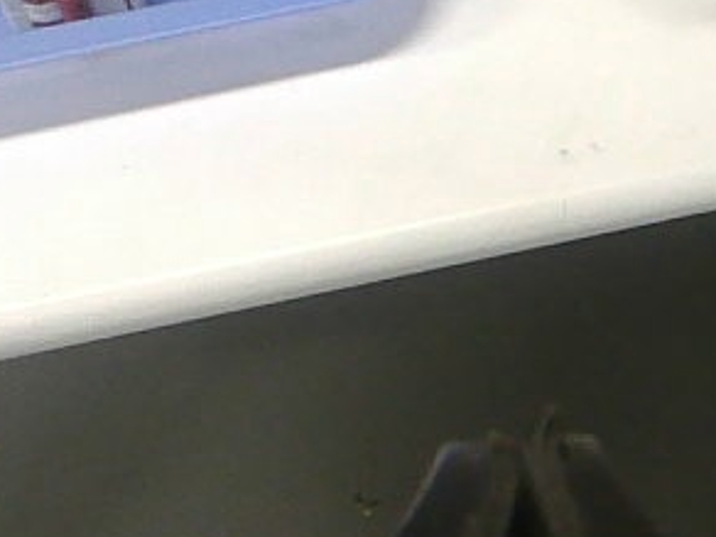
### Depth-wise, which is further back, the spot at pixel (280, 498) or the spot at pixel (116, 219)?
The spot at pixel (280, 498)

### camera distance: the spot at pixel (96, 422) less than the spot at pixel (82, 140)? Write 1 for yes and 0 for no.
0

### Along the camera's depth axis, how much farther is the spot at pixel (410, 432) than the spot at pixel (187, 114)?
77.8 cm

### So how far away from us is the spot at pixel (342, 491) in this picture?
117.9 cm

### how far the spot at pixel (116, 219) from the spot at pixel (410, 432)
82.3 cm

